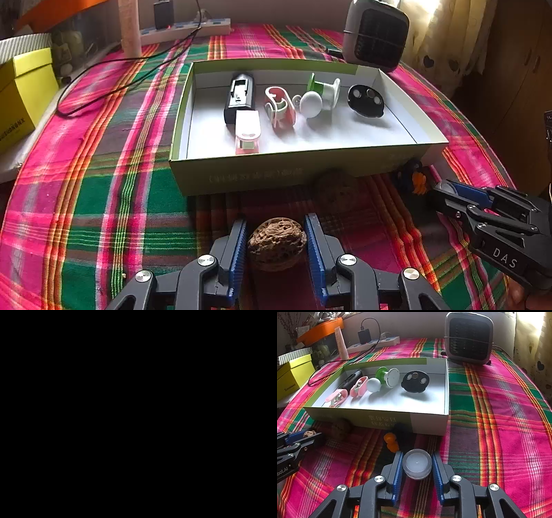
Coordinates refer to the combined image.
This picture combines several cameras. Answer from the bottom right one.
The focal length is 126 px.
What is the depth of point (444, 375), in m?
0.23
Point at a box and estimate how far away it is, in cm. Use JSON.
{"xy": [428, 422], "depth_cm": 12.8}
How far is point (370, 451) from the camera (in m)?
0.14
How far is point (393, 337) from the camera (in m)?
0.43
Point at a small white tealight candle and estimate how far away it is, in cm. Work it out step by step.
Position in the image: (417, 466)
Edges: (417, 448), (417, 480)
Span in pixels = 480 − 448 = 32 px
Physical span ≈ 2.9 cm
Depth = focal length × physical span ÷ span in pixels = 126 × 2.9 ÷ 32 = 11.4 cm
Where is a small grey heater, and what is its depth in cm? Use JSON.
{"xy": [468, 341], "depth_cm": 22.2}
